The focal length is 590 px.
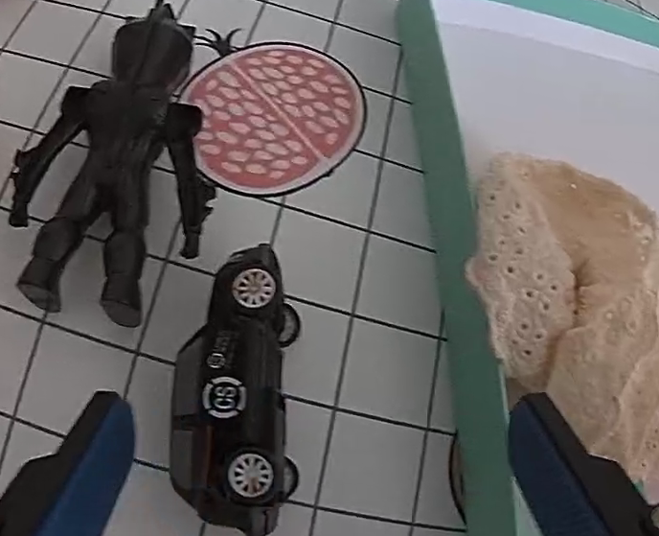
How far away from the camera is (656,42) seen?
0.250 meters

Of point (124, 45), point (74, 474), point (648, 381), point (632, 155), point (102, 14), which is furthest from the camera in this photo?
point (632, 155)

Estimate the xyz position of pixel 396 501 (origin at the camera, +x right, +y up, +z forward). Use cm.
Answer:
(1.9, -6.8, 16.0)

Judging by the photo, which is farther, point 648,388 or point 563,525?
point 648,388

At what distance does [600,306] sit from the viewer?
14.8 cm

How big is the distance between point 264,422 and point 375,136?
0.375 feet

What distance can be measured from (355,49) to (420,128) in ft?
0.148

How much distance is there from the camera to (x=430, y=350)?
0.591 ft

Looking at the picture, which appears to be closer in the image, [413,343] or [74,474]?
[74,474]

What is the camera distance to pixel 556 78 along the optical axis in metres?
0.239

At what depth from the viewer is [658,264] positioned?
140mm

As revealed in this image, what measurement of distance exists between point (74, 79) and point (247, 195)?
0.076 metres

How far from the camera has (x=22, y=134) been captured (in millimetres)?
171

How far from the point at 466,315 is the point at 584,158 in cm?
10.6

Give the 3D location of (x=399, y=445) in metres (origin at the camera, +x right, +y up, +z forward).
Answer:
(0.021, -0.052, 0.167)

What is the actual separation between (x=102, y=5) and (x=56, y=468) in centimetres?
18.3

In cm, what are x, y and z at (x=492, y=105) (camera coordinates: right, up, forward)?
(6.5, 6.4, 22.1)

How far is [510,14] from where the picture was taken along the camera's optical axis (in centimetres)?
23.3

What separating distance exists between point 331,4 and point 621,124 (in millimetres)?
141

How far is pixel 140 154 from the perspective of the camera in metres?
0.157

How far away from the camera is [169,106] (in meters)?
0.163

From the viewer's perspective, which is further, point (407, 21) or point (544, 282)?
point (407, 21)

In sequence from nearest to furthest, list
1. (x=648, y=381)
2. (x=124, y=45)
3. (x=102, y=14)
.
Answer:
(x=648, y=381) < (x=124, y=45) < (x=102, y=14)
